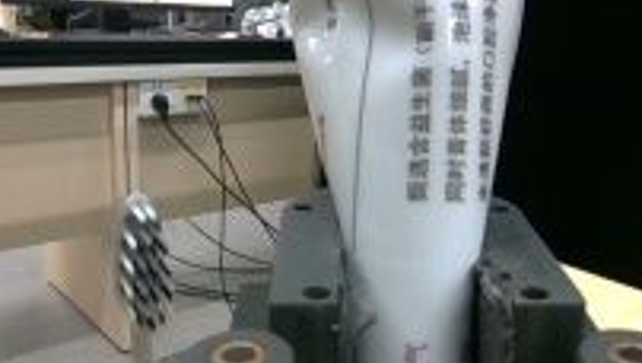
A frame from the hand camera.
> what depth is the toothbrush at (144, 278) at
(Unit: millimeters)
157 mm.
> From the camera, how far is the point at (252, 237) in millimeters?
2015 mm.
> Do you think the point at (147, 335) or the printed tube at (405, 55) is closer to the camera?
The printed tube at (405, 55).
